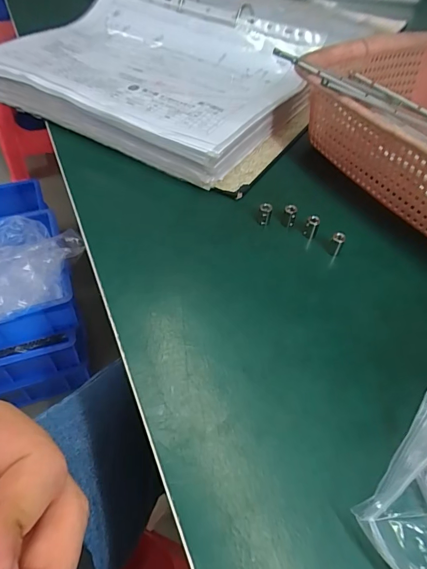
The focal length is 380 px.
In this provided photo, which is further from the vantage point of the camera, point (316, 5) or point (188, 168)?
point (316, 5)

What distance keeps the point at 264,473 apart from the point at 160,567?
0.310 meters

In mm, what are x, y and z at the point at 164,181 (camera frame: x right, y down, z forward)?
(-44, -93, 339)

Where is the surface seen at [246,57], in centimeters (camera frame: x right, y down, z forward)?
(3.7, -25.8, 42.9)

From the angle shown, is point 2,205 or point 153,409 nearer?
point 153,409

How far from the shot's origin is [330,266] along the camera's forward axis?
10.99 inches

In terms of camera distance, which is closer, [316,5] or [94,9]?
[94,9]

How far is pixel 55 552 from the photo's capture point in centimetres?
11.8

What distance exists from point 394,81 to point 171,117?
247 mm

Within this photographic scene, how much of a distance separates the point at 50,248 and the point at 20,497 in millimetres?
785

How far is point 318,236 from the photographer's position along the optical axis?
294 mm

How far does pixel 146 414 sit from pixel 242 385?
0.055 m

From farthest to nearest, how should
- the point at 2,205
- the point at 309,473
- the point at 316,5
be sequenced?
1. the point at 2,205
2. the point at 316,5
3. the point at 309,473

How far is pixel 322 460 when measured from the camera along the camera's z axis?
188 millimetres

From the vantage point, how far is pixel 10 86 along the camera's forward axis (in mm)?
378

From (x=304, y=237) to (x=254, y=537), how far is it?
0.669 ft

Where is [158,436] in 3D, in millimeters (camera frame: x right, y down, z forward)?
(-28, 77, 191)

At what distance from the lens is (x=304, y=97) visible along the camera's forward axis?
0.417 metres

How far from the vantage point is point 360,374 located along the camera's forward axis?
0.221 m

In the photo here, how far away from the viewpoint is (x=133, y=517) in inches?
15.41

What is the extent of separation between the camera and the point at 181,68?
413 mm

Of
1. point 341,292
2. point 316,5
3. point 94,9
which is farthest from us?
point 316,5

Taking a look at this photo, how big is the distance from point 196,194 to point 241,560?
0.843ft
